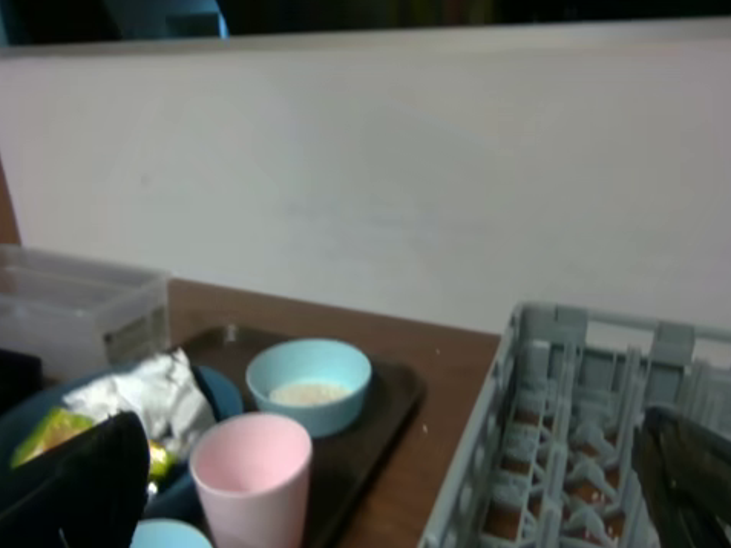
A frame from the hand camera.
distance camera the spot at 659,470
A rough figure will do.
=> 86 mm.
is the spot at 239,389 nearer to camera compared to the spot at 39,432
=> Nope.
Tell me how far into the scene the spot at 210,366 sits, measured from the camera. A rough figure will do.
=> 587 mm.
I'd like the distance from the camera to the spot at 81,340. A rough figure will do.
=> 514 mm.
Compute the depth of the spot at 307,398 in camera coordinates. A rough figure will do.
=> 507 mm.
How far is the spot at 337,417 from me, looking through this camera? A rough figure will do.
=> 454 mm.
